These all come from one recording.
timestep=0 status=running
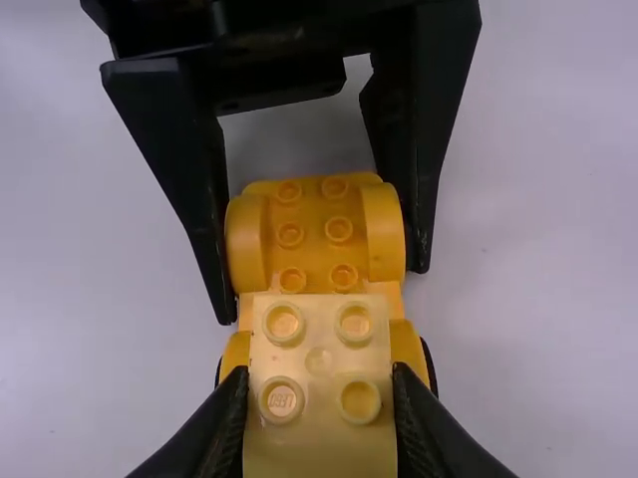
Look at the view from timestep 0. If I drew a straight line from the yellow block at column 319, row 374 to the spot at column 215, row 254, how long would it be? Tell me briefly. I get 4.9 cm.
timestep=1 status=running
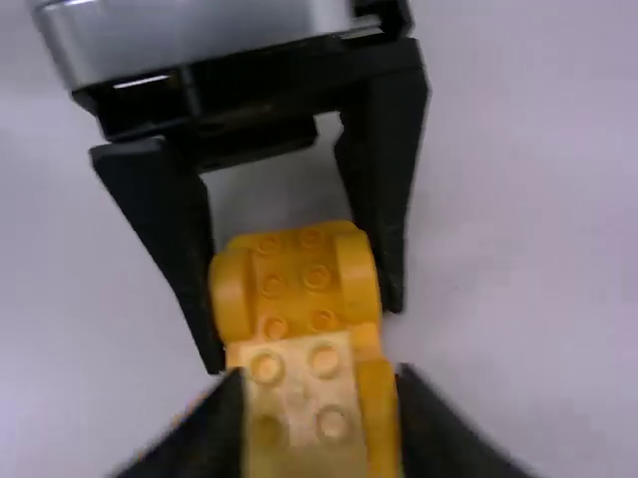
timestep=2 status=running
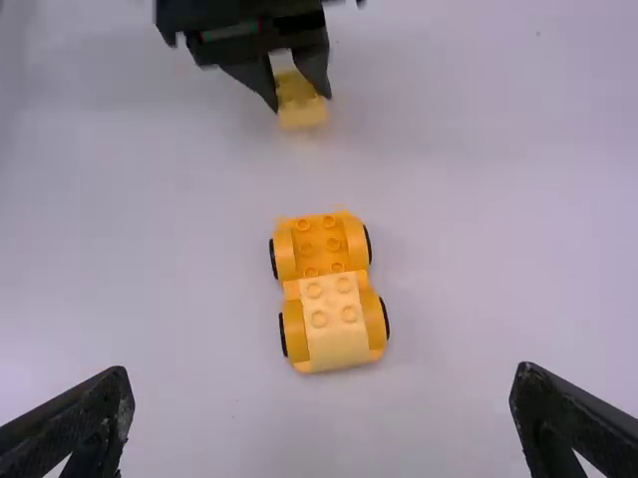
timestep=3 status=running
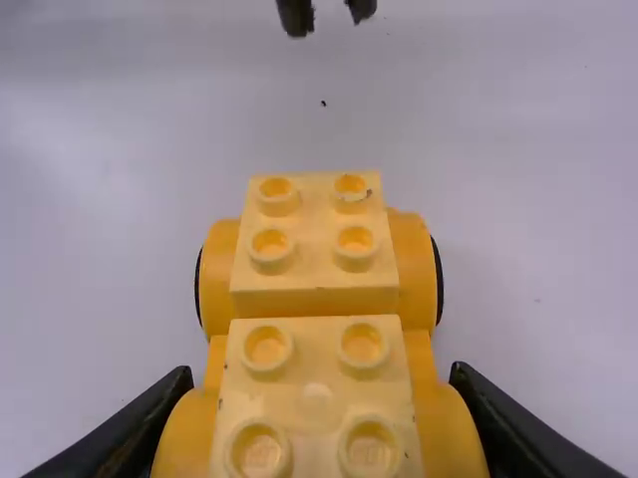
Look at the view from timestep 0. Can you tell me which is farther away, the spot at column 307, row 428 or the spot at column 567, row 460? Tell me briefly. The farther one is the spot at column 567, row 460.
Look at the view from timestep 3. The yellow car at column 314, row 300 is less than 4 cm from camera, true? no
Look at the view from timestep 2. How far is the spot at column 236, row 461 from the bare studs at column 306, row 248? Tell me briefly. Approximately 12.5 cm.
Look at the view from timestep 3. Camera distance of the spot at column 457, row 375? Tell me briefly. 8.5 cm, roughly.
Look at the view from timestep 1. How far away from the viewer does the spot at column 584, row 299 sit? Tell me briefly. Approximately 14.7 cm.
